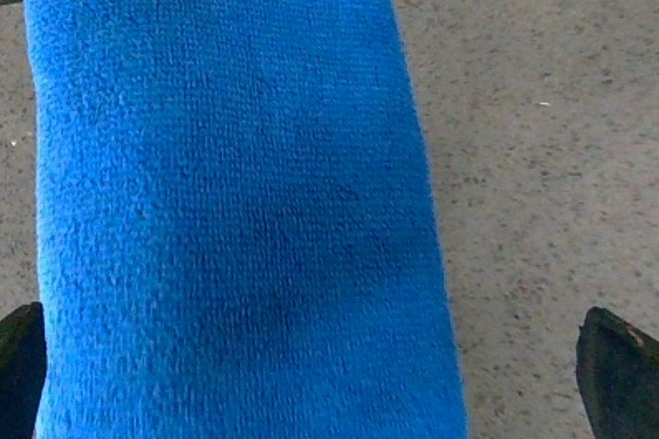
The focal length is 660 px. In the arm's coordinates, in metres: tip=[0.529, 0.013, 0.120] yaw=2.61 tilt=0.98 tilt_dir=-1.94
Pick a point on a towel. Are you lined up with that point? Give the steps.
Towel: at (232, 234)
Spot straight below the gripper: (340, 393)
Gap right in the picture ≈ -0.024 m
Gap up in the picture ≈ 0.036 m
Picture right, in the arm's axes = (cos(yaw), sin(yaw)) = (cos(2.61), sin(2.61)) = (-0.862, 0.507)
Picture up, in the arm's axes = (-sin(yaw), cos(yaw)) = (-0.507, -0.862)
Move = gap right × picture right + gap up × picture up = -0.024 × (-0.862, 0.507) + 0.036 × (-0.507, -0.862) = (0.002, -0.043) m
Target = tip + move = (0.529, 0.013) + (0.002, -0.043) = (0.531, -0.030) m
Distance to move = √(0.002² + (-0.043)²) = 0.043 m
Lined up (within 0.02 m)? 0.043 ≥ 0.02, so no
